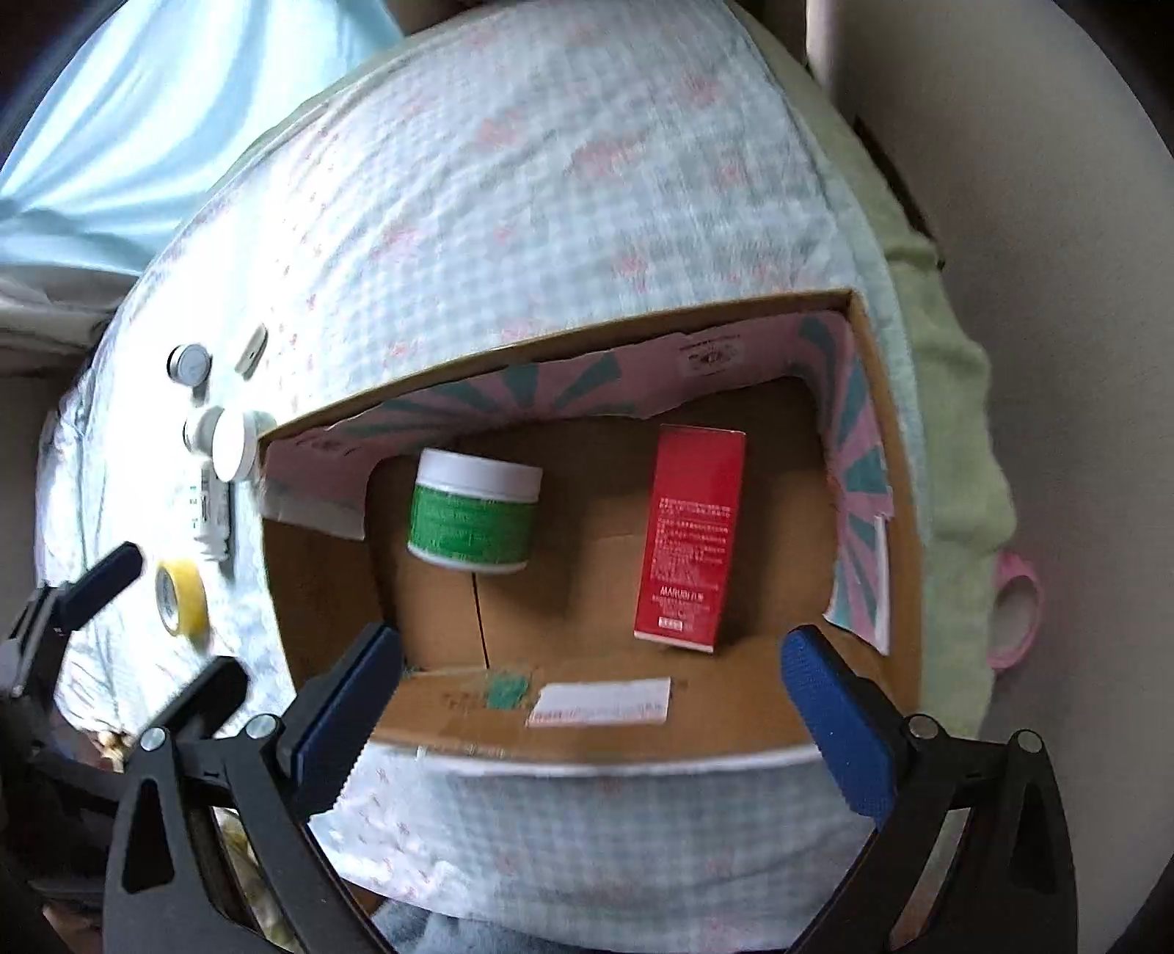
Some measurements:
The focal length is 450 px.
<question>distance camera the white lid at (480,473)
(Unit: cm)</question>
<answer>20.9</answer>
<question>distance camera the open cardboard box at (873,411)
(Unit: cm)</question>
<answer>13.4</answer>
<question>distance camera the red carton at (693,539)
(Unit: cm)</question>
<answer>20.2</answer>
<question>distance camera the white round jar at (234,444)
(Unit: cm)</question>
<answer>30.6</answer>
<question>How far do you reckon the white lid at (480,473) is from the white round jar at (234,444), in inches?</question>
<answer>11.1</answer>
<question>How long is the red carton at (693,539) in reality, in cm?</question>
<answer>10.4</answer>
